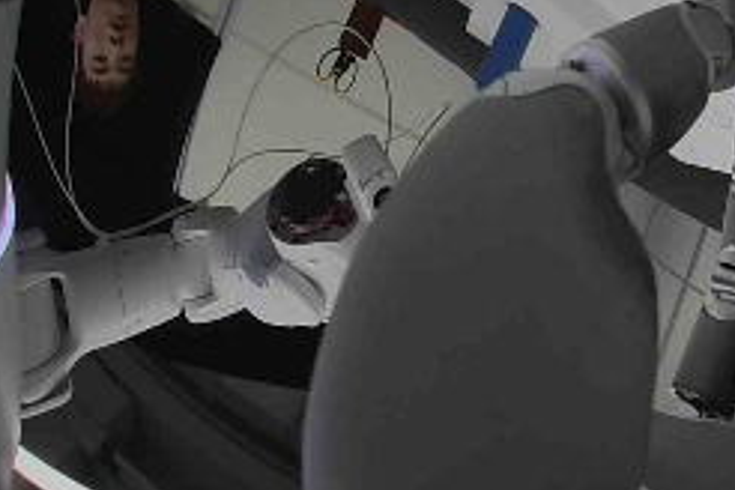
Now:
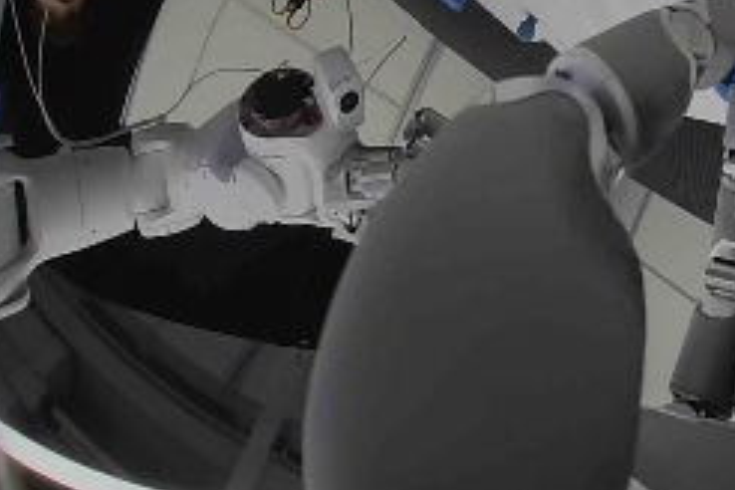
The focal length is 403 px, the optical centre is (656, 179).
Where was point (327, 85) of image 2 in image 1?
[357, 183]
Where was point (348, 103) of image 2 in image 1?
[381, 198]
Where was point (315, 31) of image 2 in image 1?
[362, 92]
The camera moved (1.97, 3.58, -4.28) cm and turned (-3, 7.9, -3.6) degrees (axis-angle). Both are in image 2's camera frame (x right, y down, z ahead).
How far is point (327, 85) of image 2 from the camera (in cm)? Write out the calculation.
Match in image 1: (357, 183)
Lens distortion: too large to triangulate
Estimated depth ≈ 24.5 cm
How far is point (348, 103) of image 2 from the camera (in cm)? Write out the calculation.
Match in image 1: (381, 198)
Lens distortion: too large to triangulate
Estimated depth ≈ 26.3 cm
